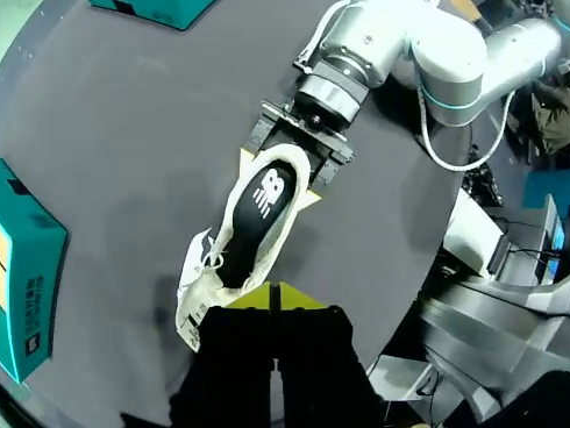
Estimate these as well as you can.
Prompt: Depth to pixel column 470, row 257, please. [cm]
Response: 71.4 cm

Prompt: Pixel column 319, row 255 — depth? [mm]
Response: 374 mm

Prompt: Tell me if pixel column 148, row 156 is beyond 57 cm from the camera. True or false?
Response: false

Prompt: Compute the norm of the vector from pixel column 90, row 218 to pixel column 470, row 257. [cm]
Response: 109.1 cm

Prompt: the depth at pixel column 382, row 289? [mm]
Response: 400 mm

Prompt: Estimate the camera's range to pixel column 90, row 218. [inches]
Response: 12.1 in

